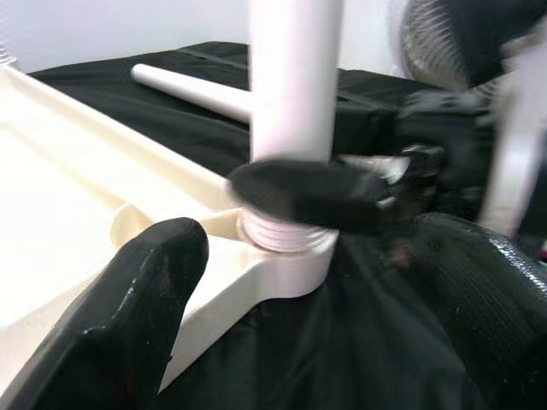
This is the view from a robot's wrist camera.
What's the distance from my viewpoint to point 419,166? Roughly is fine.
131 millimeters
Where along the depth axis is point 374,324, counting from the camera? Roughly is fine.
175 millimeters
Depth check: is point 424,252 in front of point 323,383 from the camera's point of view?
yes
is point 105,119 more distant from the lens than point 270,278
yes
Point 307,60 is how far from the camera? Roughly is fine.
124 millimeters
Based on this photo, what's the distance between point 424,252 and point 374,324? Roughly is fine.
100 millimeters
